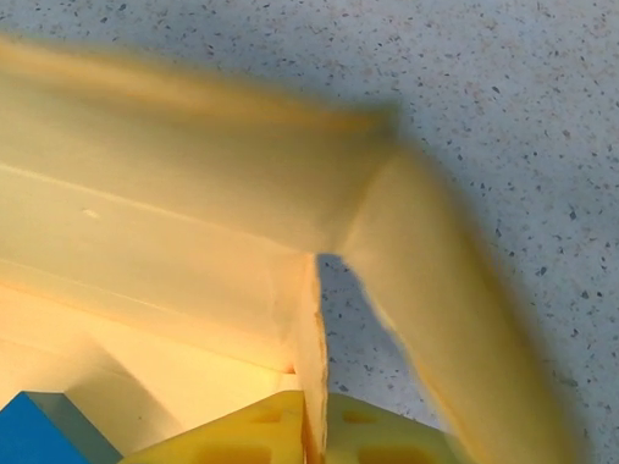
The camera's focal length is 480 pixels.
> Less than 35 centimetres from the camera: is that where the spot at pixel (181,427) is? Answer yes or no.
Yes
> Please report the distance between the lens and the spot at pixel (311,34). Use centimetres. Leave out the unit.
24.5
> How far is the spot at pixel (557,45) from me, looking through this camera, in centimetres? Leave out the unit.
24.8
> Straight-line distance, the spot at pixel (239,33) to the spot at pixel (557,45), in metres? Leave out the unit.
0.164
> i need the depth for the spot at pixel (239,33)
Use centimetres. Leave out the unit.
24.4
